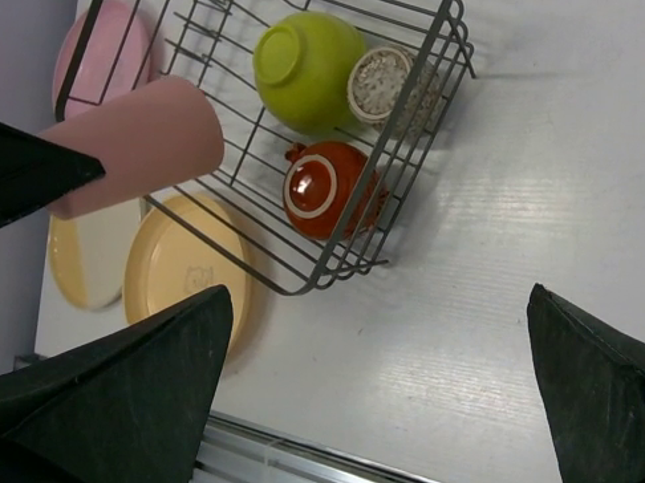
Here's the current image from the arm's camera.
the on-screen vertical direction for getting the salmon-pink tumbler @ [155, 138] to the lime-green bowl @ [307, 56] is up
The lime-green bowl @ [307, 56] lies, in relation to the salmon-pink tumbler @ [155, 138], on the right side of it in the image.
